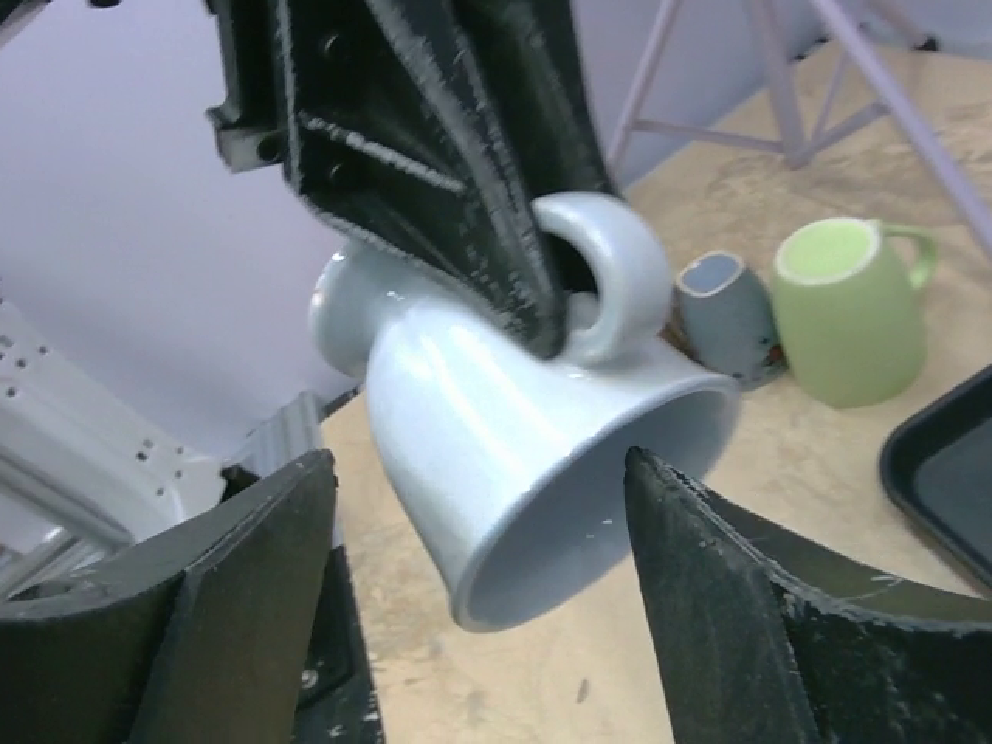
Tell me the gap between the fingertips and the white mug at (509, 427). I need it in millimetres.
25

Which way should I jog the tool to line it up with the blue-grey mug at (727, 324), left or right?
right

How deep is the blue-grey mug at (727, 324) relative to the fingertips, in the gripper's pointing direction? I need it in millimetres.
254

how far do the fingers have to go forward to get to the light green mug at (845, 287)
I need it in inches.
8.4

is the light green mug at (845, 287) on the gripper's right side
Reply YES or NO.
YES

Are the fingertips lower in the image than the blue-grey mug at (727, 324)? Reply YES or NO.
YES

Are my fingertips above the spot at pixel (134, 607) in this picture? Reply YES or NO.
YES

